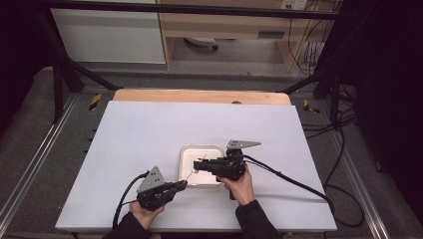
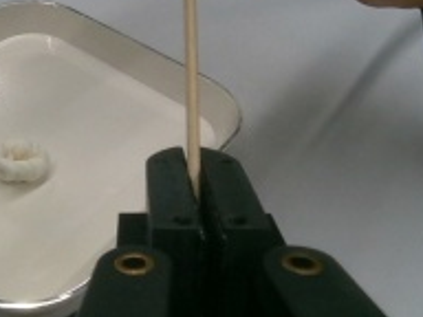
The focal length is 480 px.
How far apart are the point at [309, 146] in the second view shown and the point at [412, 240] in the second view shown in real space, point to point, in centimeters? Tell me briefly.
Roughly 6.3 cm.

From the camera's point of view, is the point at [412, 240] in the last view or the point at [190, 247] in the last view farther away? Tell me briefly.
Farther: the point at [412, 240] in the last view

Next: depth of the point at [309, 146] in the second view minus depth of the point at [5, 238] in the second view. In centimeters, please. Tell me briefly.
8.3 cm more distance.

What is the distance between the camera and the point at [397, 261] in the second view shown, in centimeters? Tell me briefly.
20.7 cm or so.

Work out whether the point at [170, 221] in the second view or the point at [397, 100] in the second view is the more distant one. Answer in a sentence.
The more distant is the point at [397, 100] in the second view.

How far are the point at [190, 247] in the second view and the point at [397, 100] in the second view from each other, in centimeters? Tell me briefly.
25.1 cm

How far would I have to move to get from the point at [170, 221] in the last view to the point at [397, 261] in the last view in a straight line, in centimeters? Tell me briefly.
Around 15.5 cm.

